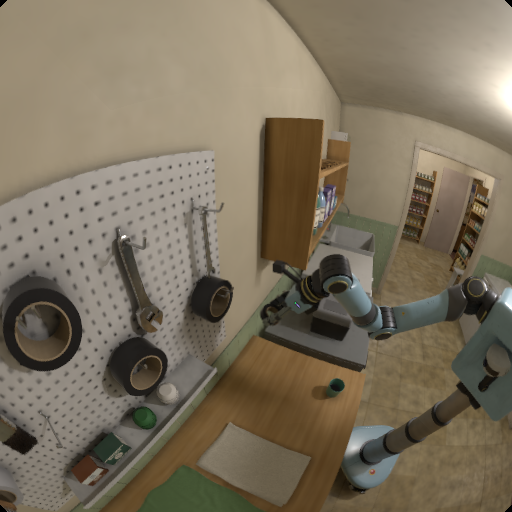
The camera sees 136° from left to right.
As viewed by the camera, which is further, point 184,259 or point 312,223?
point 312,223

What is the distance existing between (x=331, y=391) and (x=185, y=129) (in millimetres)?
999

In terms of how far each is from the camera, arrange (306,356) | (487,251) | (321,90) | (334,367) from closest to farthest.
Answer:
(334,367), (306,356), (321,90), (487,251)

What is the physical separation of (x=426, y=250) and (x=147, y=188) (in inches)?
218.11

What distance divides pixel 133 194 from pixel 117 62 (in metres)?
0.233

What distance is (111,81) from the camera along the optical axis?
19.7cm

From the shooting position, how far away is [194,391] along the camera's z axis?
1.486 feet

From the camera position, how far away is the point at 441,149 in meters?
1.521

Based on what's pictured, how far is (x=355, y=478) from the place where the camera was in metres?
0.690

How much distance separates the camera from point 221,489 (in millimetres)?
408

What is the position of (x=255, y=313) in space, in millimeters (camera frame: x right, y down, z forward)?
(-2, 275, 1003)

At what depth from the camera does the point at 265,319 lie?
0.549 metres

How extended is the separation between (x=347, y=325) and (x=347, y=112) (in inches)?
88.77

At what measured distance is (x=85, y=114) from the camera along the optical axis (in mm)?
190

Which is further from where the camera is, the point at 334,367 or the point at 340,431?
the point at 334,367

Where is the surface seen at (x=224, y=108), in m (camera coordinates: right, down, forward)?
(-0.079, -0.369, 0.447)

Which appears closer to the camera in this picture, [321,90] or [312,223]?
[312,223]

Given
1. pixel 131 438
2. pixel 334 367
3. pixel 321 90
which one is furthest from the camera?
pixel 321 90

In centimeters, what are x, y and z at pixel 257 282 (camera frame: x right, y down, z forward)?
(0.7, 11.7, 94.5)

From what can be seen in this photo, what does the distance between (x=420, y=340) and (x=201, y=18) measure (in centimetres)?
303.8

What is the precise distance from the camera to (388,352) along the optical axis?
1815mm

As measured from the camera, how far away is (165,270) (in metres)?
0.412

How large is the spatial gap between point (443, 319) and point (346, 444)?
0.584 m
